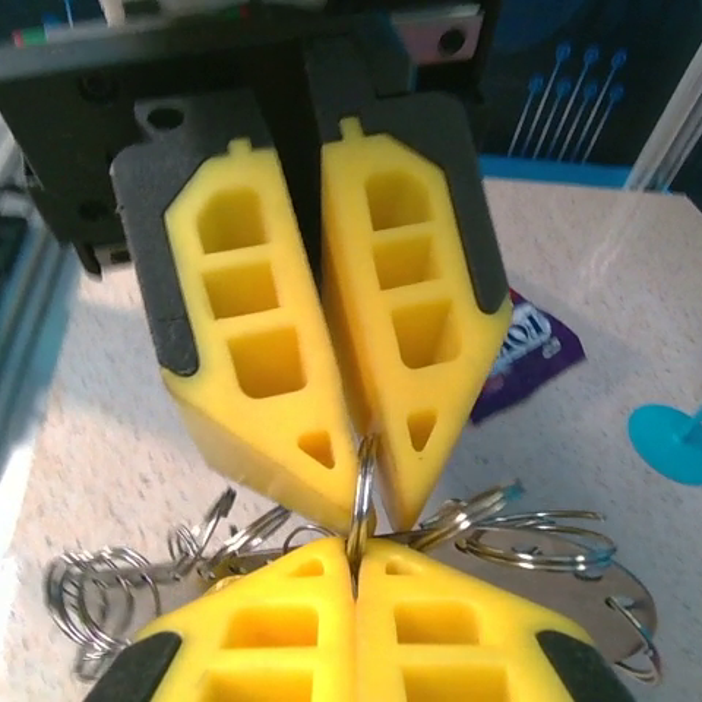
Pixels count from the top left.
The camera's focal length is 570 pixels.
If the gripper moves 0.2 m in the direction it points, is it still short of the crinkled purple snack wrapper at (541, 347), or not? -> Yes.
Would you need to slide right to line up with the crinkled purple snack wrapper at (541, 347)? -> Yes.
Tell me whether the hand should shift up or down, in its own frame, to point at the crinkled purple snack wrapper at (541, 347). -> Down.
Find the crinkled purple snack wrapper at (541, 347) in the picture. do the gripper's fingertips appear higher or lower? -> Lower.
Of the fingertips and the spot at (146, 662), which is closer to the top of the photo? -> The fingertips.
